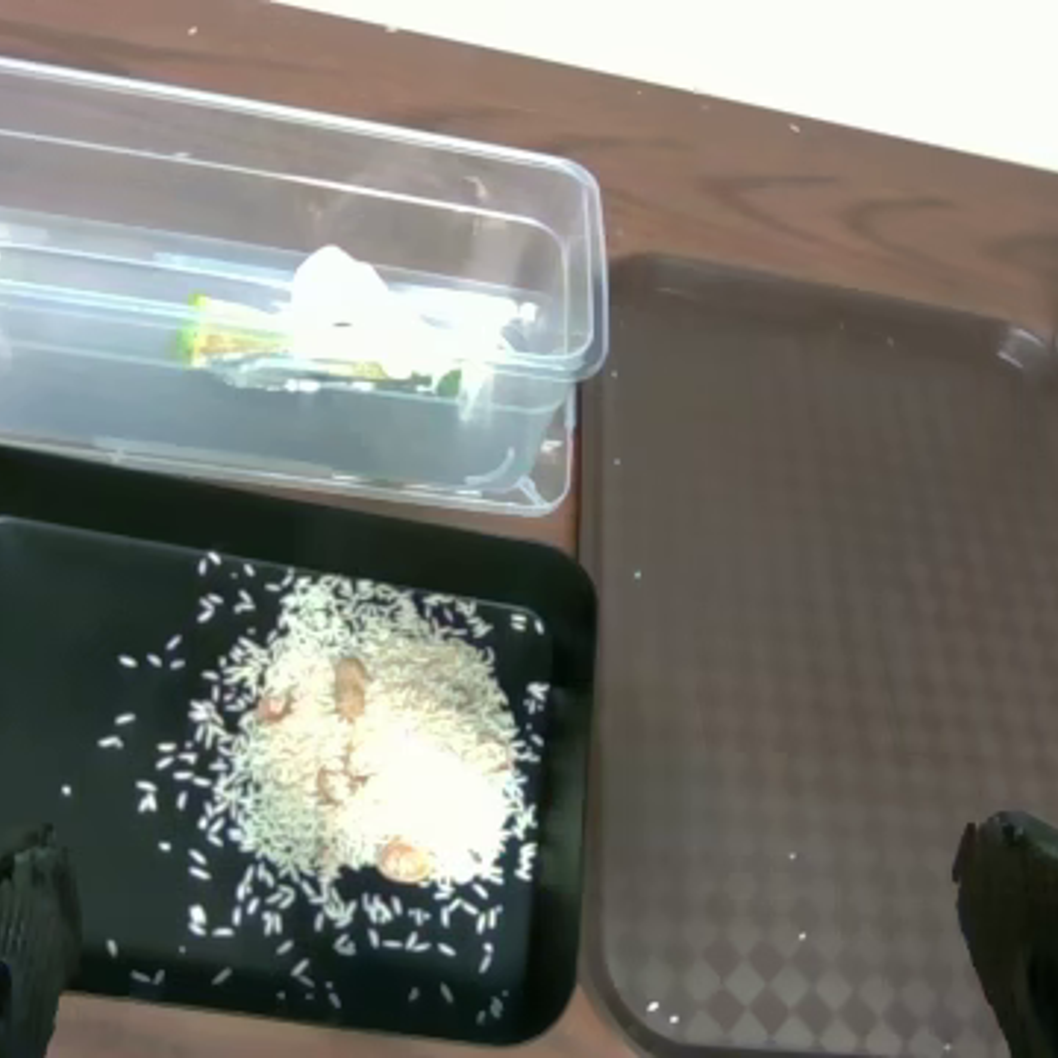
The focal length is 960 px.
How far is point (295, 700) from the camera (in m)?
0.375
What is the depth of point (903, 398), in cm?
53.3
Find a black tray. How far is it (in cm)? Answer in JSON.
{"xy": [39, 571], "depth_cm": 38.8}
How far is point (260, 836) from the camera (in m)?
0.350
